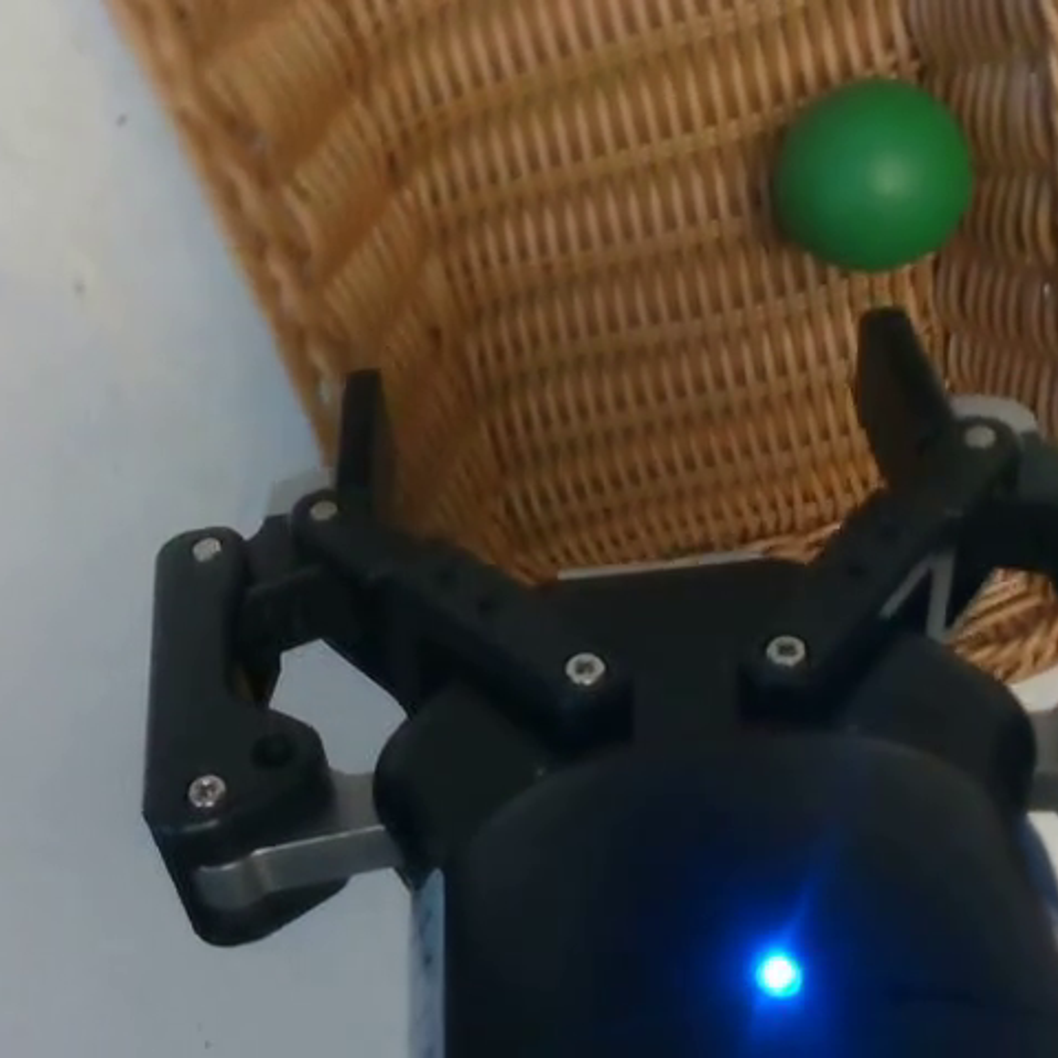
How wide is the ball at (876,177), for grasping purposes? Measure in metres. Tell me briefly.
Approximately 0.045 meters.
